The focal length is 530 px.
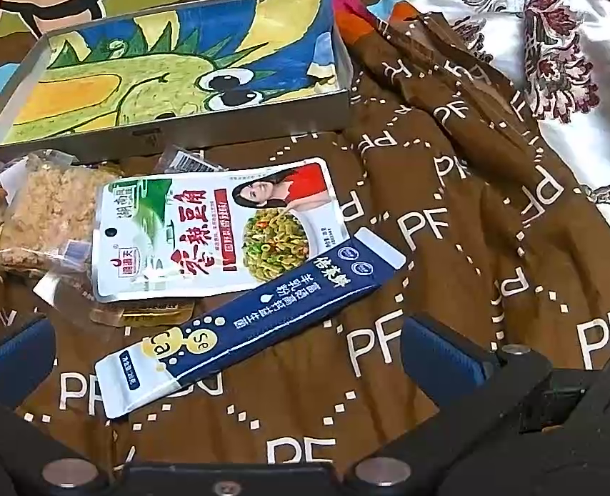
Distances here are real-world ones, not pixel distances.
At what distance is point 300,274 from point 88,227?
0.15 meters

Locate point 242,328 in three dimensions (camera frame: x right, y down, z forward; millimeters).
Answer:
(-32, 43, 279)

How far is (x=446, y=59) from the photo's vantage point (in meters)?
0.43

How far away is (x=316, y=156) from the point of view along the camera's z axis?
0.39m

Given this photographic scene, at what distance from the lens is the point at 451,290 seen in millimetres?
265

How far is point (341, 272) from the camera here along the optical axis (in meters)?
0.30

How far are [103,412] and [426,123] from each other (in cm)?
29.4

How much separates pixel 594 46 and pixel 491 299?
0.22 m

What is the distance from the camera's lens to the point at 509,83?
1.259 feet

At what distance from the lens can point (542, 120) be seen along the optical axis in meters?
0.36

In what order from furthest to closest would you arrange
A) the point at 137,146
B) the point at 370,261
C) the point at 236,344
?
the point at 137,146 → the point at 370,261 → the point at 236,344

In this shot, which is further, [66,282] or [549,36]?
[549,36]

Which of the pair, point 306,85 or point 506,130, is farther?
point 306,85

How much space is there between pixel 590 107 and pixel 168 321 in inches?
12.82

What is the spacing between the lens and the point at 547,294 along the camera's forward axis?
24.3 cm

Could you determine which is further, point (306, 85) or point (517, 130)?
point (306, 85)

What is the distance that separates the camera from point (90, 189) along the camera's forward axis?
0.36 metres

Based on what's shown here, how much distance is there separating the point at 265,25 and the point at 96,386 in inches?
18.08

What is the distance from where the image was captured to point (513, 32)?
1.362ft

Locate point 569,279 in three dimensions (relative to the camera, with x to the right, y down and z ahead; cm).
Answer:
(13.5, 1.8, 24.8)

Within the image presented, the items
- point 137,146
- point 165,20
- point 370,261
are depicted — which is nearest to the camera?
point 370,261

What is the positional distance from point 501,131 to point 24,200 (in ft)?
1.12

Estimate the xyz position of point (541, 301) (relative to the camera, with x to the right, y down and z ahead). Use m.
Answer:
(0.115, 0.028, 0.242)
